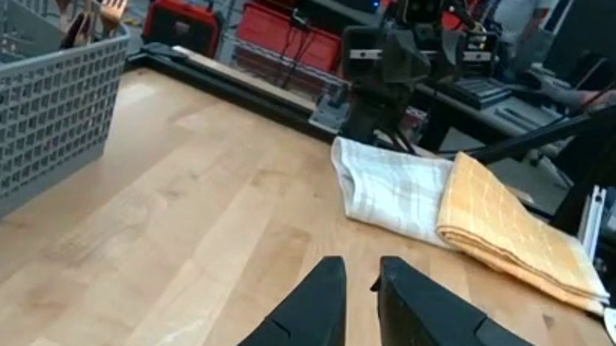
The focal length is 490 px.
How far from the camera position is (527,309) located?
55.7cm

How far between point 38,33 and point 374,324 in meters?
0.39

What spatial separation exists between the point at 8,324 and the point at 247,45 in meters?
2.61

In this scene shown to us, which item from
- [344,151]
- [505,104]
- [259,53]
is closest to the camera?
[344,151]

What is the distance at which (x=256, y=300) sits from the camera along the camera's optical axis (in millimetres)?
412

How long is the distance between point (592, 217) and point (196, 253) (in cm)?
60.8

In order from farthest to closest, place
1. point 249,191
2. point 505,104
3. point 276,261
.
point 505,104
point 249,191
point 276,261

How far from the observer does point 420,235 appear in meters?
0.61

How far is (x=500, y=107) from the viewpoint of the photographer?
125.0 cm

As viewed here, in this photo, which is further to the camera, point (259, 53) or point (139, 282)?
point (259, 53)

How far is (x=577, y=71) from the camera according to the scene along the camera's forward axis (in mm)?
3800

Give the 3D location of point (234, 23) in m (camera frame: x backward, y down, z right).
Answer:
(-2.890, -0.870, -0.428)

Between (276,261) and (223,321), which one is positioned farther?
(276,261)

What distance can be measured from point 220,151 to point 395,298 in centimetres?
56.6

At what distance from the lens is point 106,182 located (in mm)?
486

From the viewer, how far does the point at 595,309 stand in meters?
0.60

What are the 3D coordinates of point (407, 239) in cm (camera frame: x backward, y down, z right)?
(-60.3, 8.4, 12.4)

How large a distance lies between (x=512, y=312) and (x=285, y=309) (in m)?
0.54

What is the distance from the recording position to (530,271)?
605 millimetres

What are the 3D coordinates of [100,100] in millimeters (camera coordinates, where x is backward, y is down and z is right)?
(-474, -70, -200)

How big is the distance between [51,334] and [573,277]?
0.61 m

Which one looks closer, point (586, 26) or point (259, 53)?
point (259, 53)

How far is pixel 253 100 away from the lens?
2.641ft
